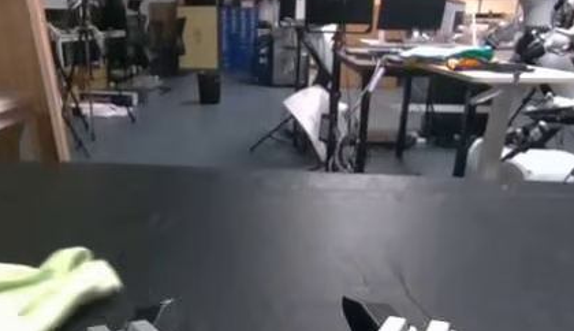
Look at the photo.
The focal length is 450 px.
Of the point at x=30, y=100 and the point at x=125, y=45, the one farther from the camera is the point at x=125, y=45.
Out of the point at x=511, y=293 and the point at x=427, y=156, closest to the camera is the point at x=511, y=293.
The range from the camera to the point at x=558, y=32 is two hundred twenty-six centimetres.
The distance from the camera to the point at x=433, y=133 is three hundred ninety centimetres.
The vector from the point at x=511, y=293 to the point at x=558, y=32 has a length of two hundred thirty-two centimetres.
The point at x=500, y=263 lies at roughly thirty-seven centimetres from the camera.
